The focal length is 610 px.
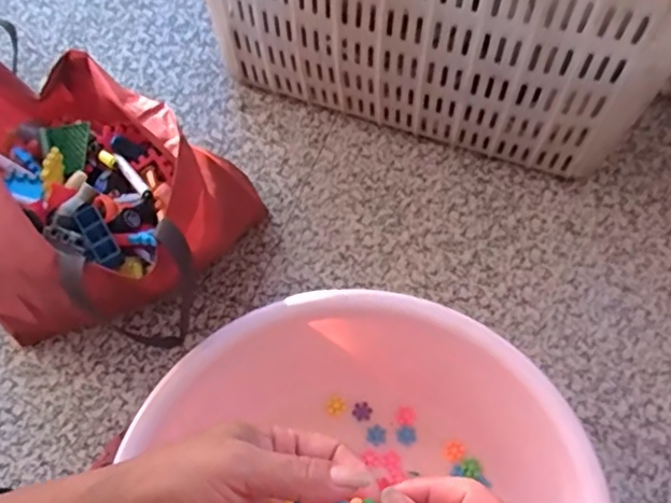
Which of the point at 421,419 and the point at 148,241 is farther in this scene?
the point at 421,419

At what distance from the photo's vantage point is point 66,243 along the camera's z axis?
651 mm

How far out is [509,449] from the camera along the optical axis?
0.69 meters

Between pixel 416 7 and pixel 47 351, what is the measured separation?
2.146ft

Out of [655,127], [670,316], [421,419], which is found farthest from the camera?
[655,127]

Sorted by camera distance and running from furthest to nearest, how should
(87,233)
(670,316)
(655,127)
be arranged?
(655,127), (670,316), (87,233)

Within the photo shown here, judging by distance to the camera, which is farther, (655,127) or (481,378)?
(655,127)

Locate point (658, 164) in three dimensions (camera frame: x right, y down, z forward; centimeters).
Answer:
(50.2, -12.8, 99.4)

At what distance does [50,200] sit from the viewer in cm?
67.8

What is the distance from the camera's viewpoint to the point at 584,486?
59.0 cm

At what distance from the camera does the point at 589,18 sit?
724 millimetres

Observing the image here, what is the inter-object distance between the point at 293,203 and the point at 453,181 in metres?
0.25

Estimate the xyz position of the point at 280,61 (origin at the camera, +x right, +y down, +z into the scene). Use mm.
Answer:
(-83, -272, 965)

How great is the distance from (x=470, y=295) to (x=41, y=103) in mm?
613

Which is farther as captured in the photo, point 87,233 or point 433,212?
point 433,212

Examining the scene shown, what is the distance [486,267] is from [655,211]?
280 millimetres

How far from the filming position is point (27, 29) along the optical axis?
1.14 metres

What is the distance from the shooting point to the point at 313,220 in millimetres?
937

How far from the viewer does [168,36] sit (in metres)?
1.14

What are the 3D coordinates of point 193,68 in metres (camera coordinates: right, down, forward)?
(-0.243, -0.301, 1.099)

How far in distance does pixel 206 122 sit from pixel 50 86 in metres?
0.28

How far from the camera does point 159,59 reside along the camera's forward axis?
1108 millimetres

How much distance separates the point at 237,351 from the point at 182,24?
2.353 feet
